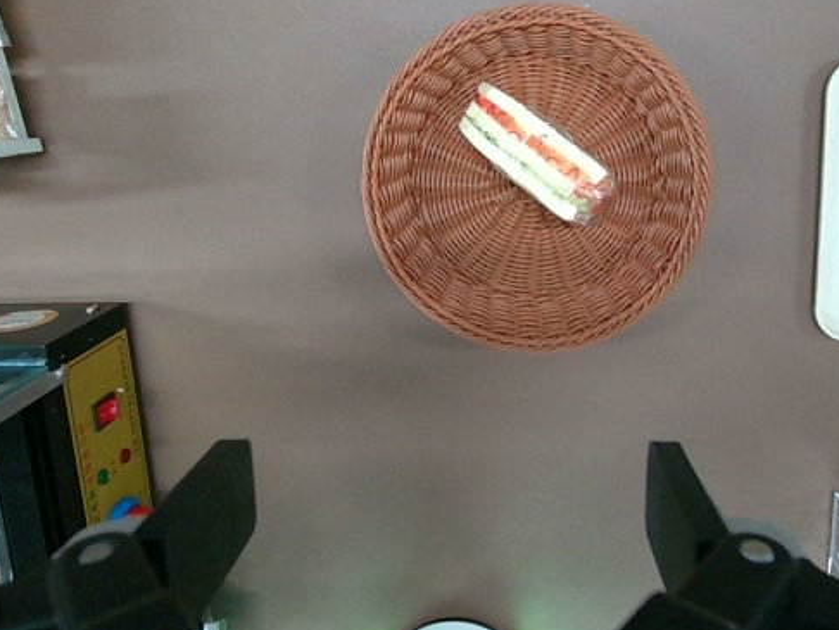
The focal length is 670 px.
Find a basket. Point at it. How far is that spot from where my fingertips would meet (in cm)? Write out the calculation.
Where the fingertips would meet: pixel (455, 451), depth: about 16.3 cm
Basket: pixel (413, 247), depth: about 60.2 cm
Ahead = object depth - fingertip depth = 60.2 - 16.3 = 43.9 cm
Right of the fingertips: about -7.0 cm
Down from the fingertips: about -4.3 cm
Straight-line distance = sqrt(ahead^2 + right^2 + down^2) = sqrt(43.9^2 + (-7.0)^2 + (-4.3)^2) = 44.7 cm
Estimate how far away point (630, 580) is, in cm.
70.2
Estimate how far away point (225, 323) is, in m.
0.648
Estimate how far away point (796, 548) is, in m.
0.692
